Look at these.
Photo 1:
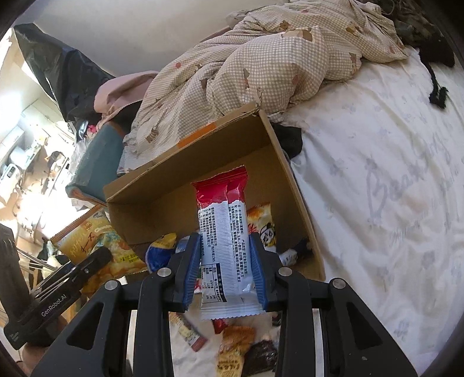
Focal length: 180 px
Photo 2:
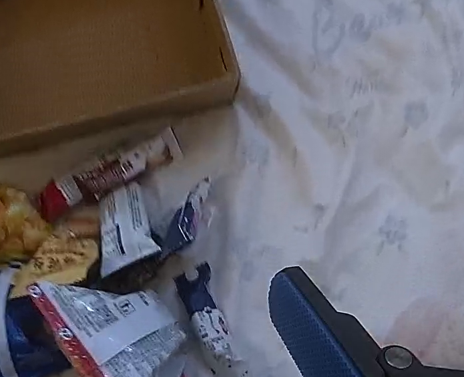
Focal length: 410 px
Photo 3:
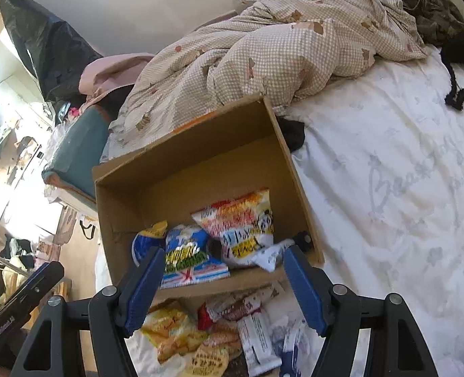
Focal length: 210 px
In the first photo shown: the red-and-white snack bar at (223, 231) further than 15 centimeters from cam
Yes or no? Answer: No.
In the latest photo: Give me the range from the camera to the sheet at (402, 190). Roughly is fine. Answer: The camera is 21 centimeters from the sheet at (402, 190).
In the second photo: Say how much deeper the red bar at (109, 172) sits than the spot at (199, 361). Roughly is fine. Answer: 4 centimeters, approximately.
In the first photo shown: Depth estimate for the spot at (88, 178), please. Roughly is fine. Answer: It's 50 centimeters away.
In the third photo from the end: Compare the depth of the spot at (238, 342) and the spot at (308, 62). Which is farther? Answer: Looks like the spot at (308, 62).
